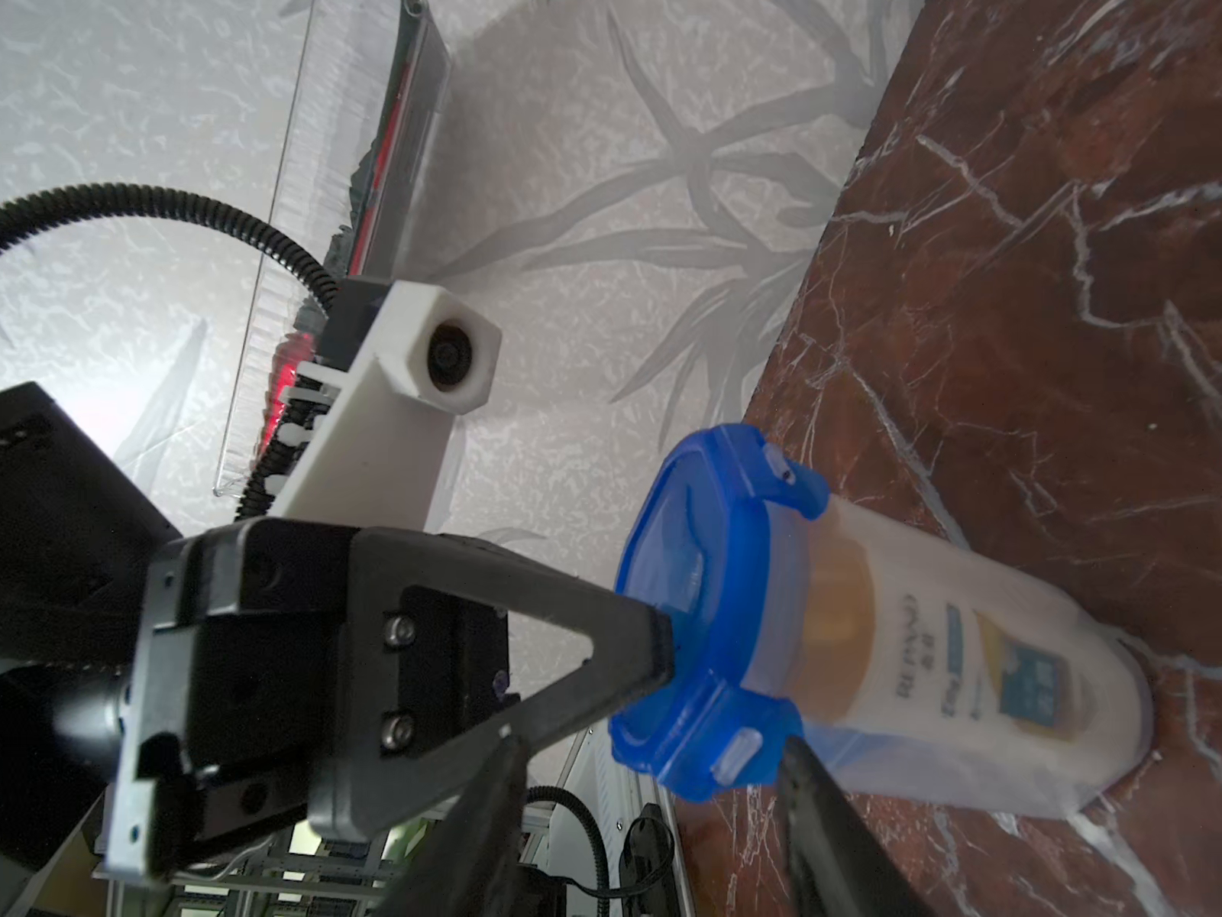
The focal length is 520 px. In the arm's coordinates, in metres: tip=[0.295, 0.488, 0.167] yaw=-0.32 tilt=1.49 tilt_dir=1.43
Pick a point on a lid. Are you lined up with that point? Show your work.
Lid: pixel (706, 733)
Going straight down, the gripper lands at: (1199, 883)
Gap right in the picture ≈ -0.005 m
Gap up in the picture ≈ 0.009 m
Picture right, in the arm's axes = (cos(yaw), sin(yaw)) = (cos(-0.32), sin(-0.32)) = (0.949, -0.315)
Picture up, in the arm's axes = (-sin(yaw), cos(yaw)) = (0.315, 0.949)
Move = gap right * picture right + gap up * picture up = -0.005 * (0.949, -0.315) + 0.009 * (0.315, 0.949) = (-0.002, 0.010) m
Target = tip + move = (0.295, 0.488) + (-0.002, 0.010) = (0.293, 0.498) m
Distance to move = sqrt((-0.002)^2 + 0.010^2) = 0.010 m
Lined up (within 0.02 m)? 0.010 < 0.02, so yes
